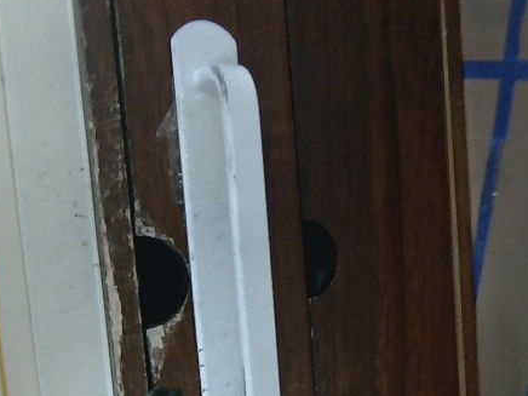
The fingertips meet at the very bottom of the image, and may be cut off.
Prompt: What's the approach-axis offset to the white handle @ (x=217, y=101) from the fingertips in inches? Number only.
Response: 4

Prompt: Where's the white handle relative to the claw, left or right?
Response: left

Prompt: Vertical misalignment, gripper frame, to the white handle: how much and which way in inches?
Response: 3 up

